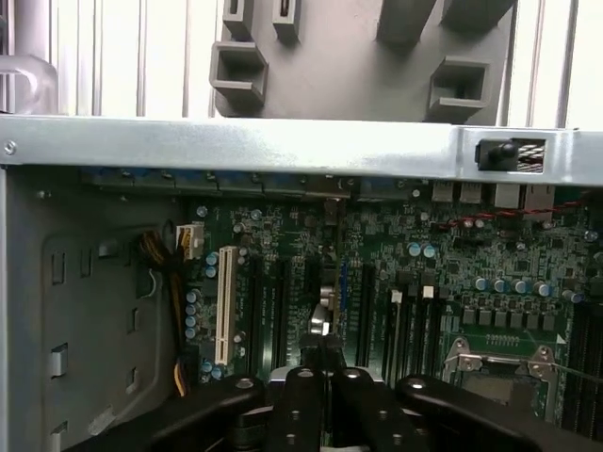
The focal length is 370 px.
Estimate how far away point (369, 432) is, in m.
0.077
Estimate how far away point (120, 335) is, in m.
0.217
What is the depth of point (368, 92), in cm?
27.6
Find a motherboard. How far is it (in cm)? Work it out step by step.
Pixel: (453, 282)
Endpoints: (187, 287), (583, 306)
Size in pixels = sqrt((583 - 187)**2 + (306 - 287)**2) = 396 px
True size ~ 28.0 cm
Distance from the camera = focal length * true size / size in pixels = 370 * 28.0 / 396 = 26.2 cm
